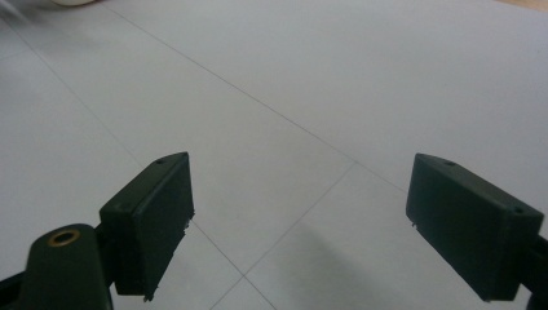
Please tell me the depth of point (517, 62) as seen from the camera.
9.4 in
Please tell me the depth of point (515, 20) as seen from the camera.
11.4 in
Please tell me the depth of point (463, 199) as seen from the camera.
2.9 in
Please tell me the depth of point (126, 177) as seen from the camera.
6.7 in
Please tell me the depth of point (429, 207) as seen from the camera.
3.4 in
Please tell me the depth of point (415, 286) as seen from the camera.
5.0 in
Between point (429, 207) and point (126, 177), what's the distance?
6.3 in
